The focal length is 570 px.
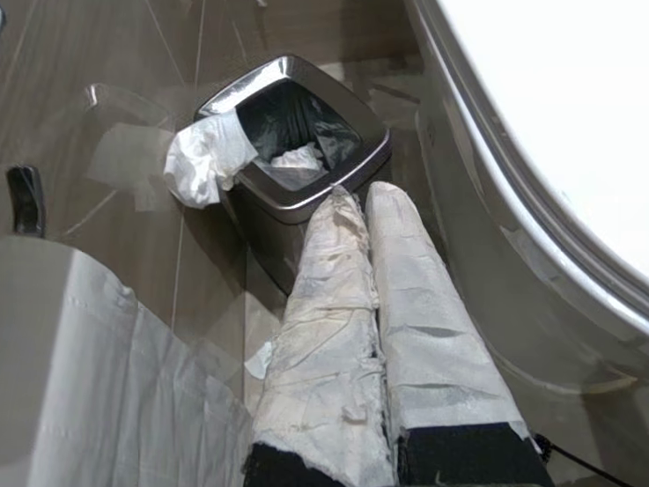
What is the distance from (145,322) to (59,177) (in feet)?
0.52

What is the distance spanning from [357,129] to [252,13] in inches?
19.24

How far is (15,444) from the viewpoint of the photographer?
19.3 centimetres

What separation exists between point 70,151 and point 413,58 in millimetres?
844

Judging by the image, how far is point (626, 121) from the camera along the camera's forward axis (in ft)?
1.37

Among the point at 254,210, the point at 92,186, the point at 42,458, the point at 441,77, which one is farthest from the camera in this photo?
the point at 254,210

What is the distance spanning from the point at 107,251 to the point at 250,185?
208 mm

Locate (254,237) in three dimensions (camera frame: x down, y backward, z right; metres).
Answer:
(-0.008, -0.736, -0.091)

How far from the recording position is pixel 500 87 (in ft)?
1.46

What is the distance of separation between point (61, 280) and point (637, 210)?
13.81 inches

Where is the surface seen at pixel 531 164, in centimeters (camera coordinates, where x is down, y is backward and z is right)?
(-5.6, -40.8, 14.6)

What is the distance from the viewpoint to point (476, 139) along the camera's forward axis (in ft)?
1.54

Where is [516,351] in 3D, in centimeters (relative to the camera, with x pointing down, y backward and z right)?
(14.3, -75.7, 25.1)

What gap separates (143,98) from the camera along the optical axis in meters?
0.55

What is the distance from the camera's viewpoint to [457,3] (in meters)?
0.50

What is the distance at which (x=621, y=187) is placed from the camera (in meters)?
0.39

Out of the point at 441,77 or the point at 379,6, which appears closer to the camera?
the point at 441,77

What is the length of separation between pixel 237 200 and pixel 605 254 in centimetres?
41.8

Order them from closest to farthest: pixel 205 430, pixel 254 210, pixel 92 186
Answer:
pixel 205 430, pixel 92 186, pixel 254 210

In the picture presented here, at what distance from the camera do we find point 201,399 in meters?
0.35

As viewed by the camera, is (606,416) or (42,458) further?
(606,416)

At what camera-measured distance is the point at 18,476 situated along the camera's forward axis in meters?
0.19

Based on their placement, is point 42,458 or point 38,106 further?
point 38,106
